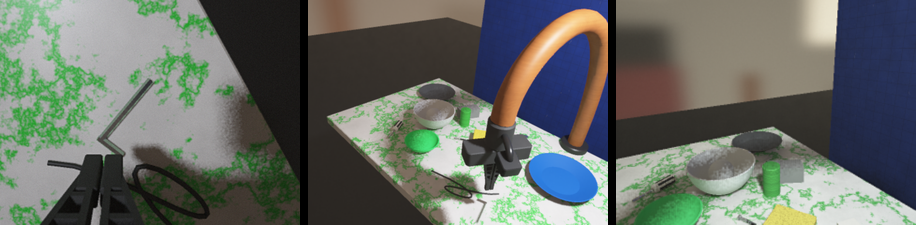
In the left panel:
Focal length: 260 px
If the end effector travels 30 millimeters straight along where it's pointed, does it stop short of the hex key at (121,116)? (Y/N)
Y.
